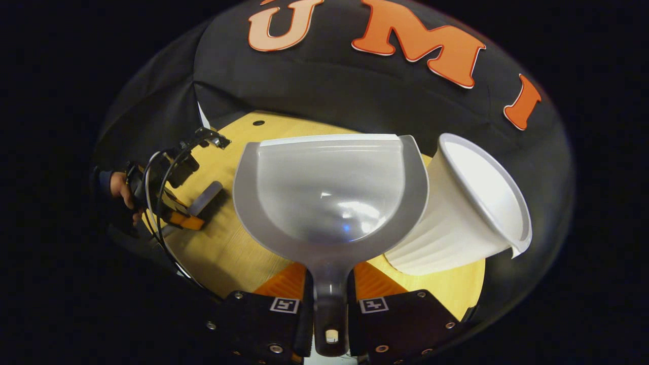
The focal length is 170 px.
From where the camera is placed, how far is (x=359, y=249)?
137 millimetres

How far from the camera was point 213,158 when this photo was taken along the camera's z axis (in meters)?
0.45

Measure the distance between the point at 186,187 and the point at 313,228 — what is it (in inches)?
18.20

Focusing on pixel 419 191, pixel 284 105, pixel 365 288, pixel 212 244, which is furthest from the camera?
pixel 284 105

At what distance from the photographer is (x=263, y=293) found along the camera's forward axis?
0.248 ft

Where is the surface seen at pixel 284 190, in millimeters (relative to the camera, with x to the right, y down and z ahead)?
(-46, 5, 174)

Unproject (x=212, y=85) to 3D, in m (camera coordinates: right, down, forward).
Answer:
(-0.557, -0.561, 0.488)

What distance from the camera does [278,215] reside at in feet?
0.54

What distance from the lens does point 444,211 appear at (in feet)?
0.45

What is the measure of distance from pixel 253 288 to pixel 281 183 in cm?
24.4

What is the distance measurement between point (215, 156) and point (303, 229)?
1.638ft

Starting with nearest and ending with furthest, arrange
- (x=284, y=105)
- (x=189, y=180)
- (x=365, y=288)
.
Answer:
(x=365, y=288) < (x=189, y=180) < (x=284, y=105)

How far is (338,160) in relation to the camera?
171mm

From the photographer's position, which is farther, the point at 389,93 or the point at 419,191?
the point at 389,93

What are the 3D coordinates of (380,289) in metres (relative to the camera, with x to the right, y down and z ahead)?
(0.034, 0.074, 0.080)

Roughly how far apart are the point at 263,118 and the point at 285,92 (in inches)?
8.10

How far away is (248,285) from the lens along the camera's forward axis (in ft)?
0.75

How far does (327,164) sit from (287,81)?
1.556 feet

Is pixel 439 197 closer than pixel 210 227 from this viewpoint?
Yes

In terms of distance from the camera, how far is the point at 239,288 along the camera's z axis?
0.724 feet

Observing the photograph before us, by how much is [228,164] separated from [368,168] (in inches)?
17.79

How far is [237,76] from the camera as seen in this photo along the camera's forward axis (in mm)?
425
